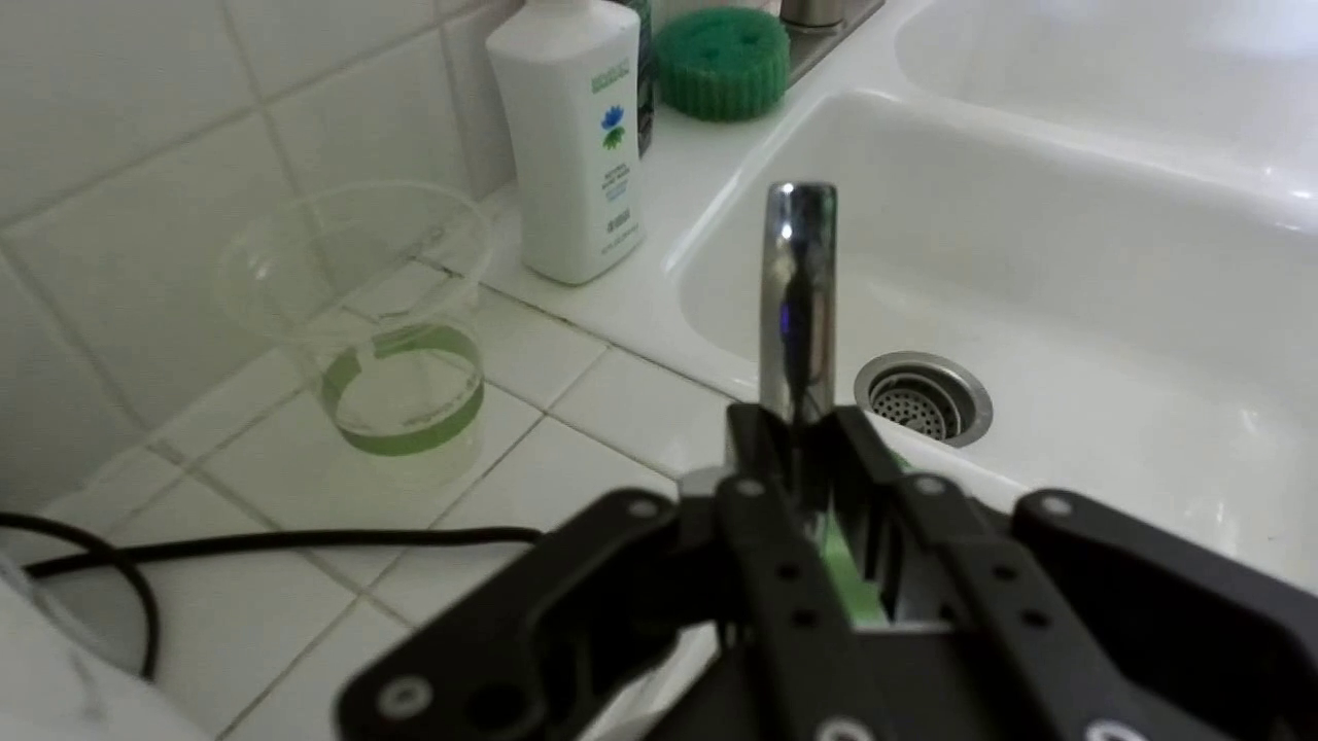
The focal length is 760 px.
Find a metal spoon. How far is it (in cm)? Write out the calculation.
Position in the image: (799, 298)
Endpoints: (760, 359), (833, 361)
Span in pixels = √((833 − 760)² + (361 − 359)²) = 73 px
Physical span ≈ 1.6 cm
Depth = focal length × physical span / span in pixels = 760 × 1.6 / 73 = 16.7 cm
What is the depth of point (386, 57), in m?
0.38
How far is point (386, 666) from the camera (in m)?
0.09
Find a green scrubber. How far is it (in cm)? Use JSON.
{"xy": [724, 64], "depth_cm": 54.1}
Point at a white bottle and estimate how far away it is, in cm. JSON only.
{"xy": [578, 143], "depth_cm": 36.7}
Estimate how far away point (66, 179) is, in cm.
27.9
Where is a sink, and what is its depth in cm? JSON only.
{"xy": [1090, 268], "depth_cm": 63.7}
